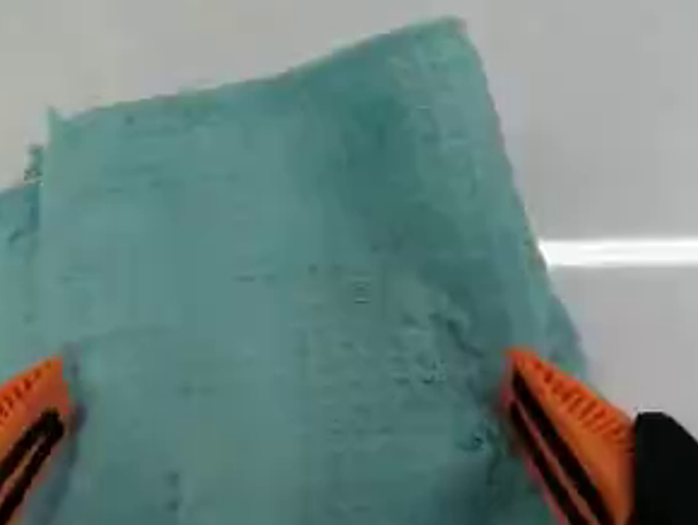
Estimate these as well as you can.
The range from the camera to pixel (660,362) is 8 inches.
The depth of pixel (614,321) is 8 inches.
The segment joining pixel (574,468) and pixel (487,487) has a length of 1 inch.
For pixel (530,338) versus pixel (574,468), the deeper object is pixel (530,338).
The depth of pixel (32,494) is 6 inches.
